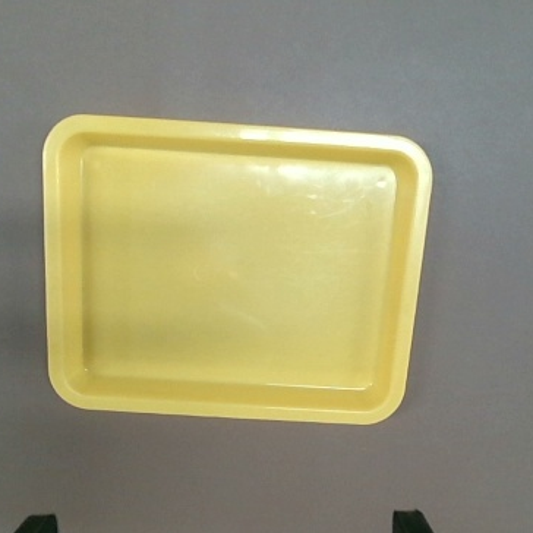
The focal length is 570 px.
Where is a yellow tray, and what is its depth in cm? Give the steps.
Pixel: (233, 265)
Opposite edges: (45, 259), (418, 281)
Size in pixels = sqrt((418 - 45)**2 + (281 - 259)**2) = 374 px
True size ~ 33.1 cm
Depth = focal length * true size / size in pixels = 570 * 33.1 / 374 = 50.4 cm
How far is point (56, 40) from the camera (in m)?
0.482
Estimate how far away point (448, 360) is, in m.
0.550
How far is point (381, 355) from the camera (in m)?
0.544
